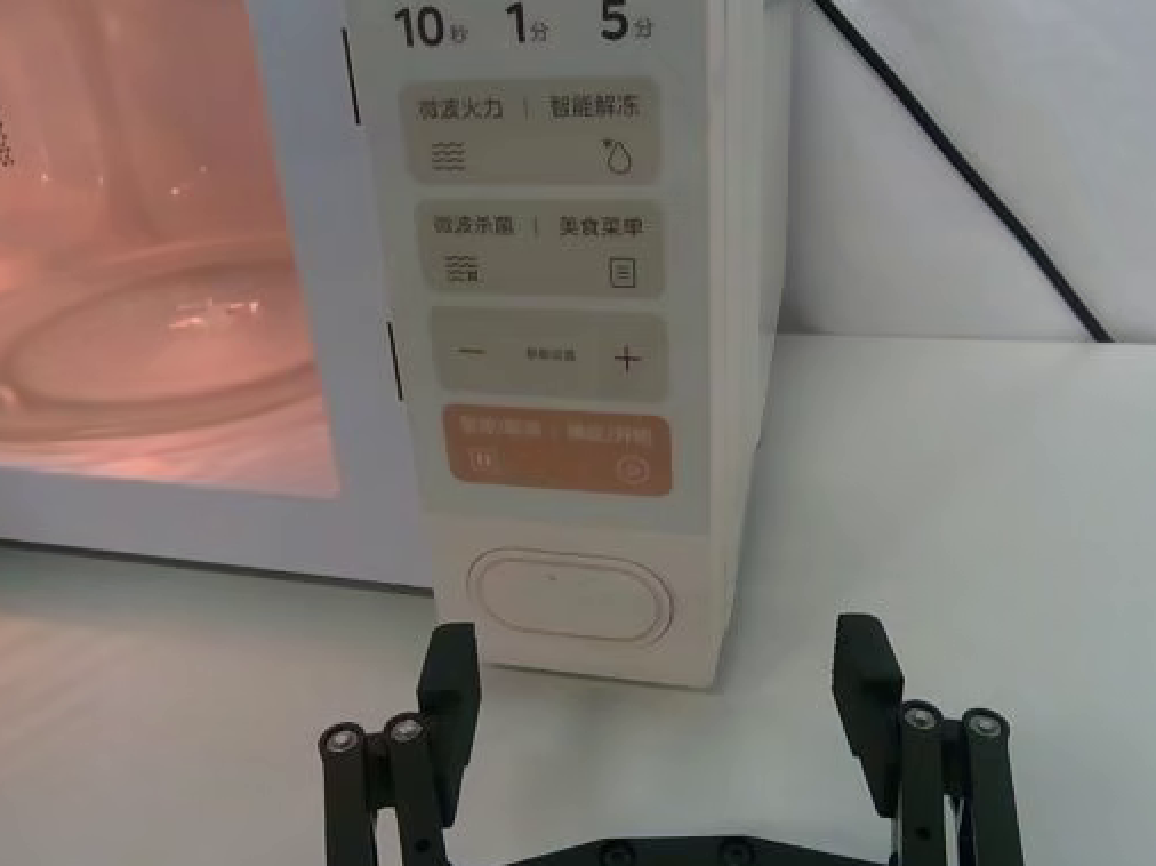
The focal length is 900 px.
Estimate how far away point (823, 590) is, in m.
0.311
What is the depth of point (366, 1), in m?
0.192
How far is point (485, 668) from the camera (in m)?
0.284
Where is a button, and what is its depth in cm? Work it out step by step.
Pixel: (572, 599)
Edge pixels: (470, 586), (670, 606)
Size in pixels = √((670 − 470)² + (606 − 586)²) = 201 px
Actual size ≈ 5.7 cm
Depth = focal length × actual size / size in pixels = 900 × 5.7 / 201 = 25.5 cm
